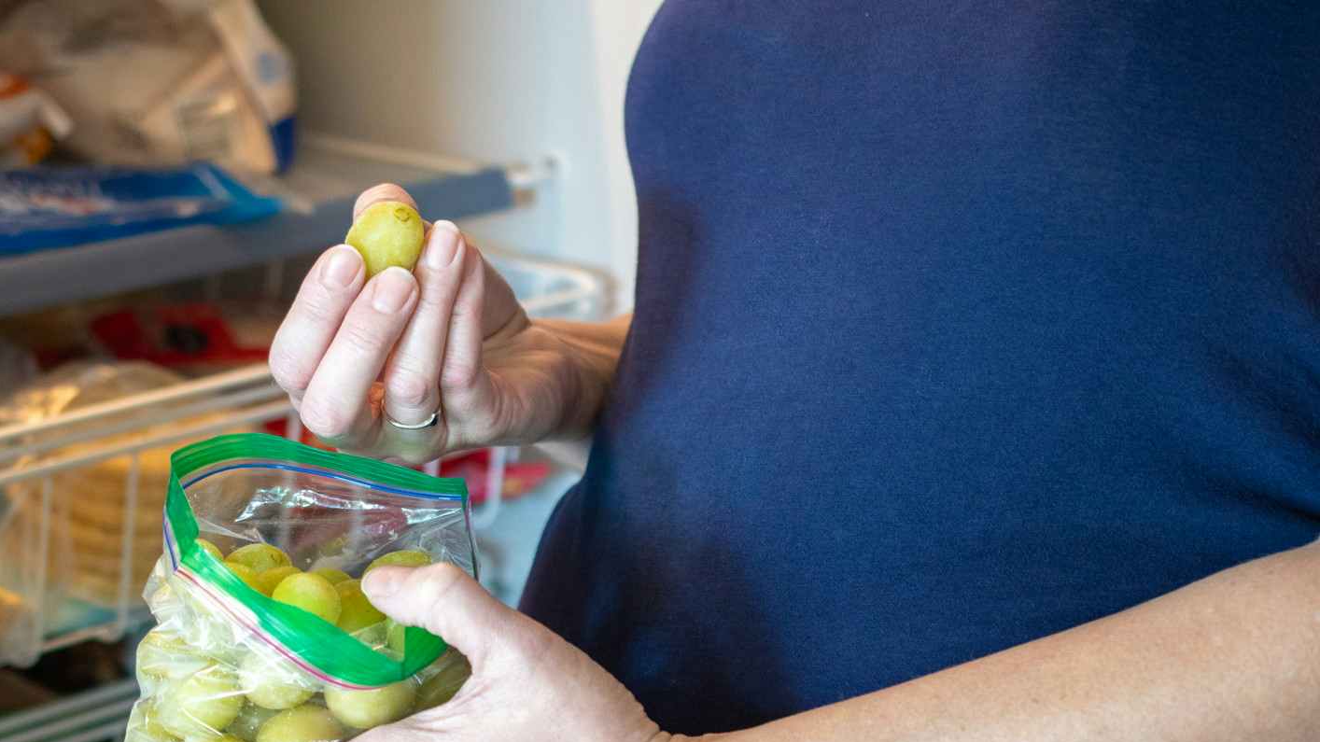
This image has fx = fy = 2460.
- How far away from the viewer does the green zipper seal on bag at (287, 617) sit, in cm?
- 71.7 cm
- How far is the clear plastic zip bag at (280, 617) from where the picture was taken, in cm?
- 71.7 cm
